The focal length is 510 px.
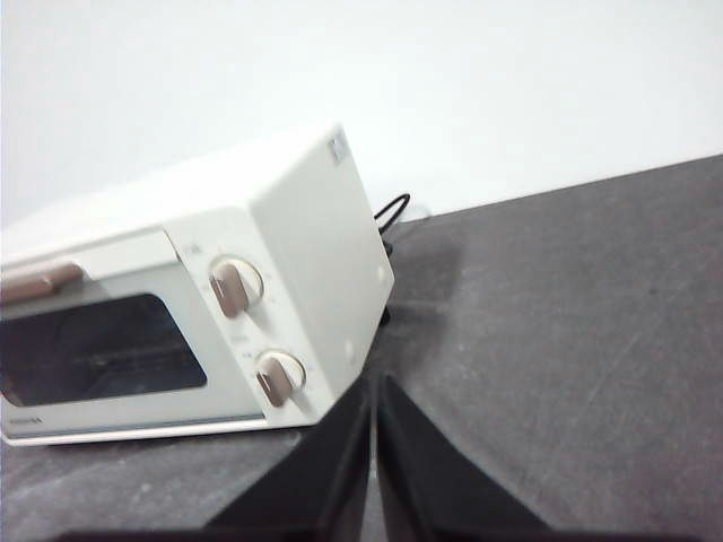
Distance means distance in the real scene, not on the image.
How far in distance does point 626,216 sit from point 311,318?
0.411 m

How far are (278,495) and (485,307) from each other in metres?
0.447

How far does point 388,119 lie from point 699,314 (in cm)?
45.5

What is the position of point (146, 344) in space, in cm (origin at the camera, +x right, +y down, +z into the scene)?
(-17.0, 5.7, 38.8)

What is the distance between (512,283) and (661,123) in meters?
0.316

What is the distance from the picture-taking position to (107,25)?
71.5 centimetres

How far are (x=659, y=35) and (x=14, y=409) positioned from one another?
788mm

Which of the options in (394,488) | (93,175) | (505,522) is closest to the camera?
(505,522)

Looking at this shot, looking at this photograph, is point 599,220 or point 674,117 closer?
point 599,220

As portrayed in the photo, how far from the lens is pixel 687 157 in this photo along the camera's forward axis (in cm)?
65.4

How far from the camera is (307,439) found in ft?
0.295

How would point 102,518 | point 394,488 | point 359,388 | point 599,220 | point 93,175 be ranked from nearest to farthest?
point 394,488, point 359,388, point 102,518, point 599,220, point 93,175

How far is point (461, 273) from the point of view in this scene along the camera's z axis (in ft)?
1.902

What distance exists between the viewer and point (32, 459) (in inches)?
19.93

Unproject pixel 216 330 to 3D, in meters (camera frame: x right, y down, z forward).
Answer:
(-0.109, 0.043, 0.360)

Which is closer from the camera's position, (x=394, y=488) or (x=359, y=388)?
(x=394, y=488)

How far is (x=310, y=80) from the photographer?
2.293 feet

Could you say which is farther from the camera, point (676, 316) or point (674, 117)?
point (674, 117)

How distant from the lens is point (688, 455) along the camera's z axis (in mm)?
296

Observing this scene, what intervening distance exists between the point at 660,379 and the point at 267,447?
0.979 ft

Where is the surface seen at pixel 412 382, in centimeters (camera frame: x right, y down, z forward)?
(3.6, 9.6, 43.4)

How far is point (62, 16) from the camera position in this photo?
2.360 feet

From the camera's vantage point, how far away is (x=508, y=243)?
0.611m
